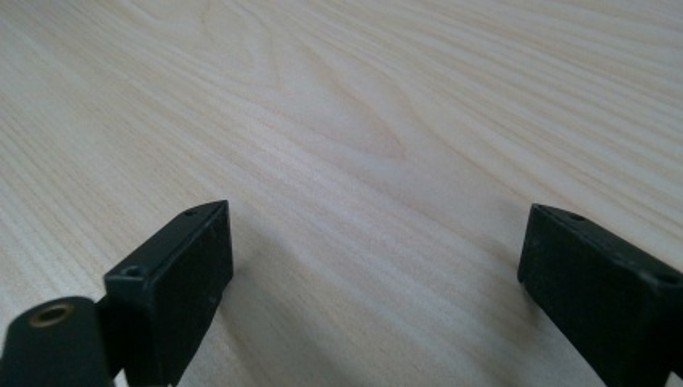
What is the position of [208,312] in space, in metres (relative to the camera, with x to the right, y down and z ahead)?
(-0.029, 0.026, 0.076)

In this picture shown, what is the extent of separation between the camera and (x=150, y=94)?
13.5 cm

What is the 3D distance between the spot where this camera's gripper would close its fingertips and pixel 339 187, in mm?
13

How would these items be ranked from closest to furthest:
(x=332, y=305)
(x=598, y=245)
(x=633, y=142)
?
1. (x=598, y=245)
2. (x=332, y=305)
3. (x=633, y=142)

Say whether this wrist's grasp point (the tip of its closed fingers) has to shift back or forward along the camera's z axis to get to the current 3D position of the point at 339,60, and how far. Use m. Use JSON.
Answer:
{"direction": "forward", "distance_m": 0.031}

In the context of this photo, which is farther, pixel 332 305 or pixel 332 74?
pixel 332 74

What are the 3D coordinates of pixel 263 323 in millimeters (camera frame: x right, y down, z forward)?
(-21, 36, 96)

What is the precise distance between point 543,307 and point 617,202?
0.186ft

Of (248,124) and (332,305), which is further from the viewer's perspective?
(248,124)

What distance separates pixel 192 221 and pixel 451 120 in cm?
9.7

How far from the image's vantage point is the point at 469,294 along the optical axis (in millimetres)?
99

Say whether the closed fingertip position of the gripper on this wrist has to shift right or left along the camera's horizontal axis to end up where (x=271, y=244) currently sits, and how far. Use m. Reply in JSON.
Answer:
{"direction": "left", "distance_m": 0.030}

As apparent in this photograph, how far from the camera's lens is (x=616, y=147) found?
12.3 centimetres

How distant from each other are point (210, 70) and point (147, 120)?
32 millimetres

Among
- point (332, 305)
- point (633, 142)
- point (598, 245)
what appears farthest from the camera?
point (633, 142)

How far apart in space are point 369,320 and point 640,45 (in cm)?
16.1

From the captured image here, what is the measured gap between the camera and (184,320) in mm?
66

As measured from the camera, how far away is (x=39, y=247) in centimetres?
10.6

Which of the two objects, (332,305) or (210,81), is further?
(210,81)

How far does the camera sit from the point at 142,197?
114 millimetres

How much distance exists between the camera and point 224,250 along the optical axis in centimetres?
8.2

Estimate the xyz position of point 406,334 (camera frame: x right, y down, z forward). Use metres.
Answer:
(0.018, 0.038, 0.094)

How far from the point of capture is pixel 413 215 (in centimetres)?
11.1

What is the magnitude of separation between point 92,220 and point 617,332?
0.450 ft

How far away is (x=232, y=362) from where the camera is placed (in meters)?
0.091

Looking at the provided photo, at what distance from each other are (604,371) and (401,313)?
0.046 m

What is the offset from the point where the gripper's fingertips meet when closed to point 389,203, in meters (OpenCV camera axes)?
(0.007, -0.003, 0.001)
